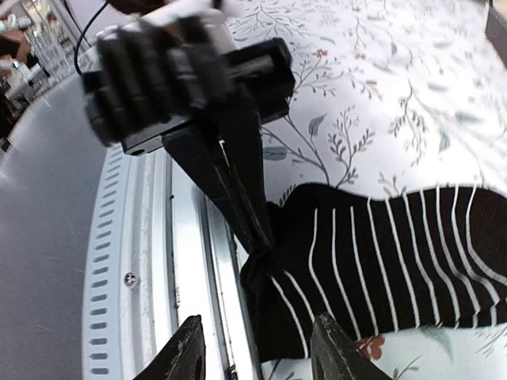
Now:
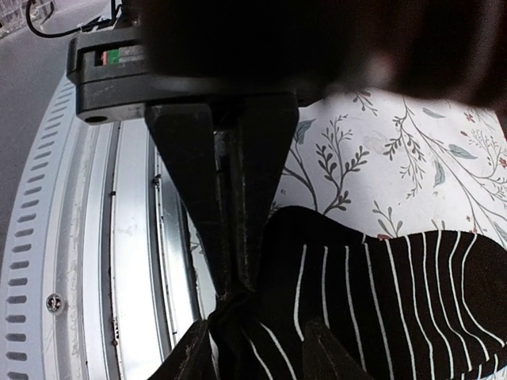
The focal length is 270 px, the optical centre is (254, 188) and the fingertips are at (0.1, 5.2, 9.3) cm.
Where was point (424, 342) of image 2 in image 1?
[424, 282]
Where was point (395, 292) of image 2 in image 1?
[394, 241]
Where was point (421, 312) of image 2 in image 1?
[423, 257]
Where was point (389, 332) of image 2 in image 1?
[389, 272]
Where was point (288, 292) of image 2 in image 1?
[304, 246]
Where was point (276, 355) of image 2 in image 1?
[294, 292]
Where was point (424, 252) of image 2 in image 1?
[423, 207]
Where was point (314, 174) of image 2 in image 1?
[327, 158]
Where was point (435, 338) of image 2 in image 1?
[437, 279]
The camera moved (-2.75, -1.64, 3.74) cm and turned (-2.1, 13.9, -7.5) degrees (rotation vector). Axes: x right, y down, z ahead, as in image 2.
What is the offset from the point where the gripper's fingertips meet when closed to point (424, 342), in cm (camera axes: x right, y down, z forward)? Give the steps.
Same point in image 1: (424, 282)
Lens distortion: too large to triangulate
Estimated depth ≈ 9.5 cm
Right of the camera ≈ 8.0 cm
Down from the camera ≈ 7.2 cm
From the fingertips = (right, down, depth) - fingertips = (8.0, 7.2, 9.5) - (0.1, 5.2, 9.3) = (7.9, 2.0, 0.2) cm
Would the fingertips close on that exact spot? no
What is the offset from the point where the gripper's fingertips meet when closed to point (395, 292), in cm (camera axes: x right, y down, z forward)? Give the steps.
Same point in image 1: (394, 241)
Lens distortion: too large to triangulate
Estimated depth ≈ 11.2 cm
Right of the camera ≈ 6.8 cm
Down from the camera ≈ 5.1 cm
From the fingertips = (right, down, depth) - fingertips = (6.8, 5.1, 11.2) - (0.1, 5.2, 9.3) = (6.7, -0.1, 1.9) cm
Would the fingertips close on that exact spot? no
